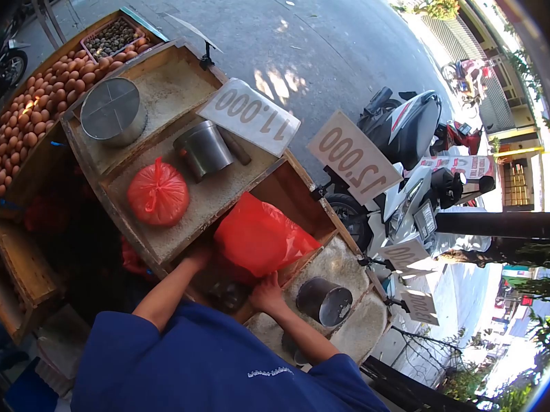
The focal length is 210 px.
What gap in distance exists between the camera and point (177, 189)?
1.696ft

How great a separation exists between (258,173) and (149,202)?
33.4 centimetres

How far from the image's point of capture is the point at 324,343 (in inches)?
15.91

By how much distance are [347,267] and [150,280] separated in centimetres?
67.8

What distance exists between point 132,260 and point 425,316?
42.63 inches

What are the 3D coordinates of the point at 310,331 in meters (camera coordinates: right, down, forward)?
(0.085, 0.289, 0.422)

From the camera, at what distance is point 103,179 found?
0.446 m

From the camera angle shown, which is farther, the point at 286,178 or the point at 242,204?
the point at 286,178

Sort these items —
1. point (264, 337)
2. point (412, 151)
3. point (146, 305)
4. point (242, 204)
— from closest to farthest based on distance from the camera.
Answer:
point (146, 305) < point (242, 204) < point (264, 337) < point (412, 151)

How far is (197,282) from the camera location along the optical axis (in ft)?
2.355

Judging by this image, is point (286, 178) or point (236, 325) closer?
point (236, 325)

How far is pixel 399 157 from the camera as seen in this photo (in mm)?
1257

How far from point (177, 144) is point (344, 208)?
3.834 feet

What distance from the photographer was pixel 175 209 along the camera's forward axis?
0.513 metres

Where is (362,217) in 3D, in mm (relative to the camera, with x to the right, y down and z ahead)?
(563, 71, 1282)

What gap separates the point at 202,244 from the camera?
53.3cm

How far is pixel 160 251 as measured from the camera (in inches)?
20.34

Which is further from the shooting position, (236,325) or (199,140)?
(199,140)

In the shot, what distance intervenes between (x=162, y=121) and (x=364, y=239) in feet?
4.324

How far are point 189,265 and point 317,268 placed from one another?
15.81 inches

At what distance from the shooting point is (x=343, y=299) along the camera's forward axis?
22.94 inches

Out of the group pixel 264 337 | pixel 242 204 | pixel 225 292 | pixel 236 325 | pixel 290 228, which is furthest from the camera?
pixel 225 292

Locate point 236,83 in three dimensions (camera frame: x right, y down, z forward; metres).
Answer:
(-0.095, -0.314, 0.467)
